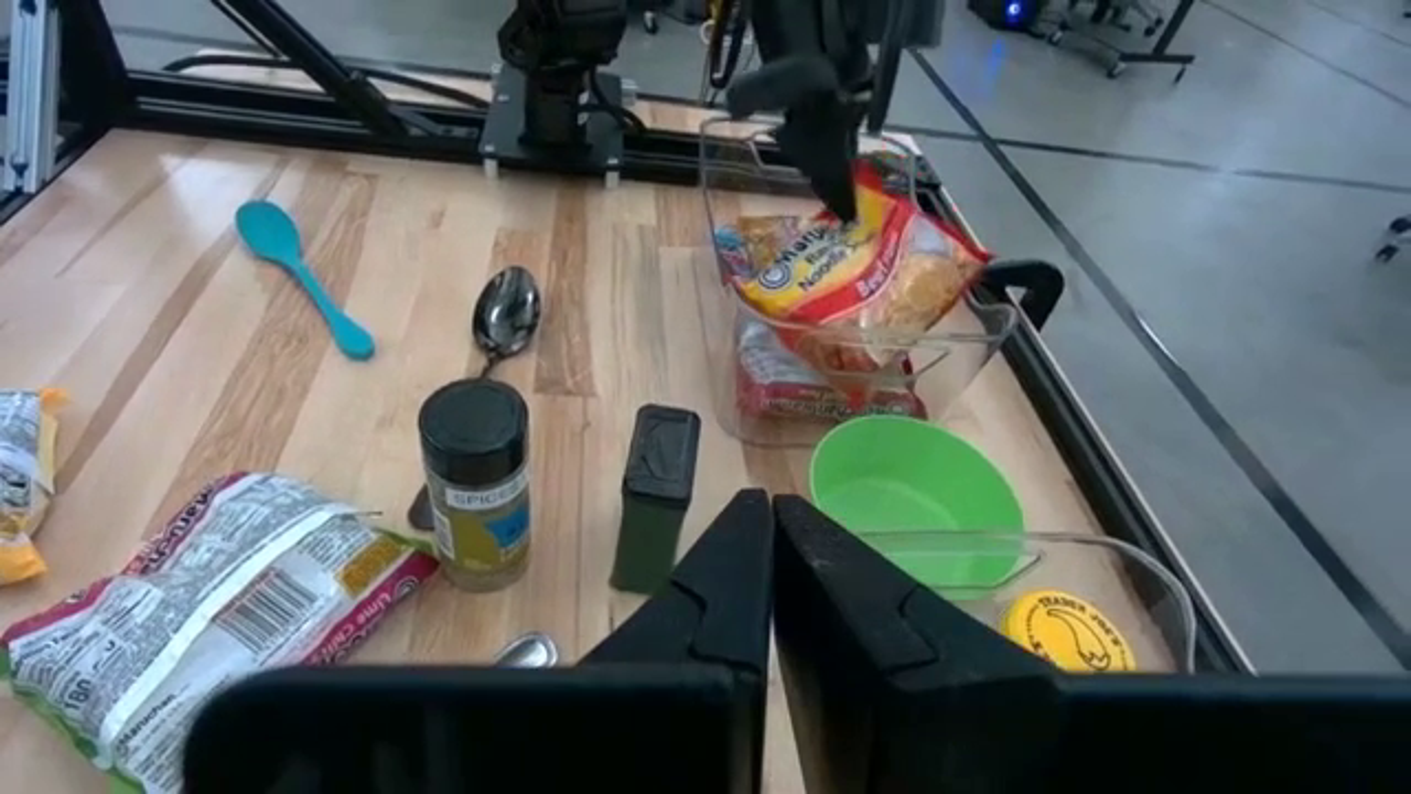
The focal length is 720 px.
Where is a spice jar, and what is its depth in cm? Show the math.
Location: (472, 422)
Opposite edges: (428, 486), (527, 483)
Size in pixels = sqrt((527 - 428)**2 + (486 - 483)**2) = 99 px
Real size ~ 4.1 cm
Distance = focal length * real size / size in pixels = 720 * 4.1 / 99 = 29.8 cm
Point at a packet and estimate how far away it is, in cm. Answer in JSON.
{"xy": [267, 581], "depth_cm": 29.5}
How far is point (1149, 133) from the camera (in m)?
3.653
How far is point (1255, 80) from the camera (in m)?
4.600
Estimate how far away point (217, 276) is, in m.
0.484
